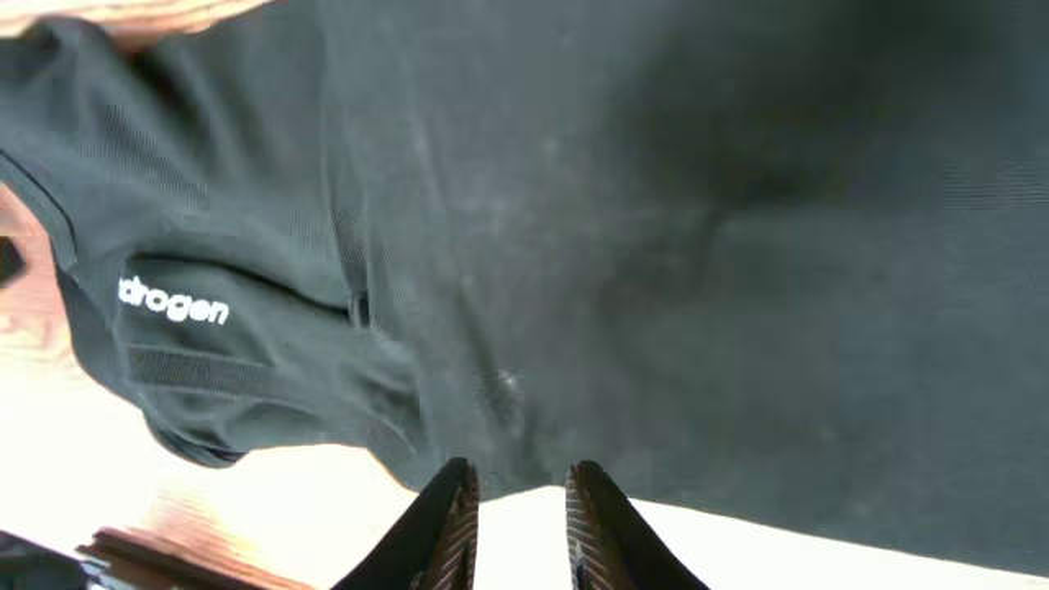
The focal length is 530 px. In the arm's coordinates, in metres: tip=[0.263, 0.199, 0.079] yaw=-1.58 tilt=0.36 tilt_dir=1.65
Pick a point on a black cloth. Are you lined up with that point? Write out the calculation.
Black cloth: at (676, 210)
Where the gripper would land: (618, 291)
Gap right in the picture ≈ 0.015 m
Gap up in the picture ≈ 0.027 m
Picture right, in the arm's axes = (cos(yaw), sin(yaw)) = (cos(-1.58), sin(-1.58)) = (-0.009, -1.000)
Picture up, in the arm's axes = (-sin(yaw), cos(yaw)) = (1.000, -0.009)
Move = gap right · picture right + gap up · picture up = 0.015 · (-0.009, -1.000) + 0.027 · (1.000, -0.009) = (0.027, -0.015) m
Target = tip + move = (0.263, 0.199) + (0.027, -0.015) = (0.290, 0.184) m
Distance to move = √(0.027² + (-0.015)²) = 0.031 m
Lined up (within 0.02 m)? 0.031 ≥ 0.02, so no
